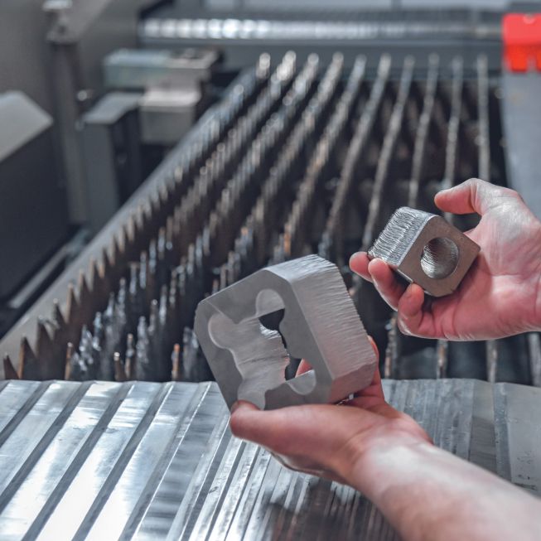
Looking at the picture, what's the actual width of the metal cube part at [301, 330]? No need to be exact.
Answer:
11 centimeters
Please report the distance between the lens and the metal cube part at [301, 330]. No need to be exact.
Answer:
92 centimeters
